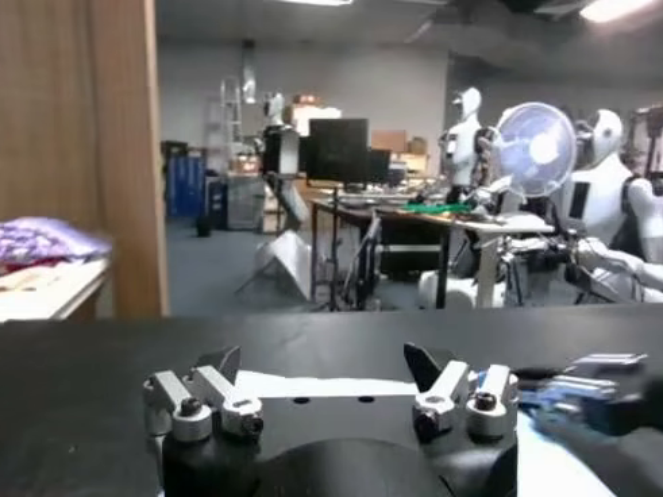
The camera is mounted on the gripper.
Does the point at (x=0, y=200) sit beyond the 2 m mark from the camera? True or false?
False
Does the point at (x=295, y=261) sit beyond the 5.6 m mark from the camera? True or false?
False
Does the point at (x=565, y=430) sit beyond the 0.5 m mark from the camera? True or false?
False
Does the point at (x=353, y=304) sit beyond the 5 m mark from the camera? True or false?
False
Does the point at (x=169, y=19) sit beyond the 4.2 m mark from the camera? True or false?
True
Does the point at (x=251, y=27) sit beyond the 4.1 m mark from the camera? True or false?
True
